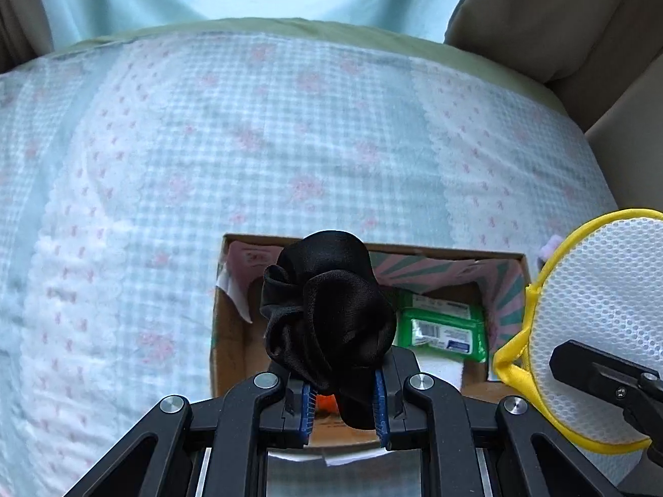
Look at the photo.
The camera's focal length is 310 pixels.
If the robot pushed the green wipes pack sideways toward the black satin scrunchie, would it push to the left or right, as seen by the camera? left
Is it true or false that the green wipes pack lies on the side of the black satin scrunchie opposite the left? true
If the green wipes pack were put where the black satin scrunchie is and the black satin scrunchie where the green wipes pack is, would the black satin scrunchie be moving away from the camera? yes
